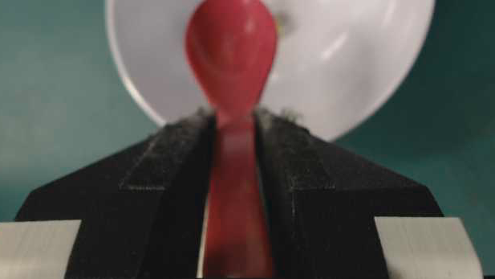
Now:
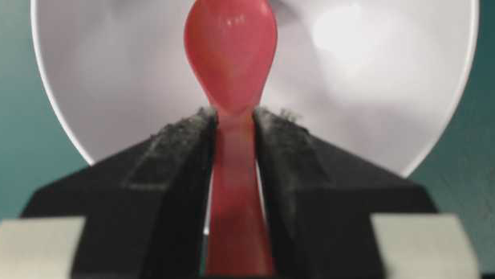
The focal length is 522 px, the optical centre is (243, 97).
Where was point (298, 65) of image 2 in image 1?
[318, 35]
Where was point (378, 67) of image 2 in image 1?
[379, 18]
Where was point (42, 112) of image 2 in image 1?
[117, 107]
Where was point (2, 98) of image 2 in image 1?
[87, 100]
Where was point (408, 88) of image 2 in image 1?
[401, 22]
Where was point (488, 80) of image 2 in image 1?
[482, 31]
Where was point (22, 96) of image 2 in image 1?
[103, 97]
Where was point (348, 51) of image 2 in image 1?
[356, 14]
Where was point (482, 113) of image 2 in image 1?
[482, 60]
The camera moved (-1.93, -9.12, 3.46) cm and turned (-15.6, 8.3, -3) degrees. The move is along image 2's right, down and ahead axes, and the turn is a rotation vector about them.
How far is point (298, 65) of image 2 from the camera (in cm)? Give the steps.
Same point in image 1: (318, 35)
Lens distortion: small
With the camera's turn undone = (318, 35) rotated by (15.6, -8.3, 3) degrees = (251, -114)
Shift in y = -114 - 65 = -179 px
Pixels from centre = -114 - 97 = -211 px
Depth = (focal length * move down - pixels from centre * move ahead) / shift = (522 * (-9.12) - (-211) * 3.46) / (-179) = (-4760.64 - (-730.06)) / (-179) = -4030.58 / (-179) = 22.5 cm
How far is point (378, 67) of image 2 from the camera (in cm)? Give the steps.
Same point in image 1: (379, 18)
Lens distortion: small
With the camera's turn undone = (379, 18) rotated by (15.6, -8.3, 3) degrees = (316, -127)
Shift in y = -127 - 67 = -194 px
Pixels from centre = -127 - 97 = -224 px
Depth = (focal length * move down - pixels from centre * move ahead) / shift = (522 * (-9.12) - (-224) * 3.46) / (-194) = (-4760.64 - (-775.04)) / (-194) = -3985.6 / (-194) = 20.5 cm
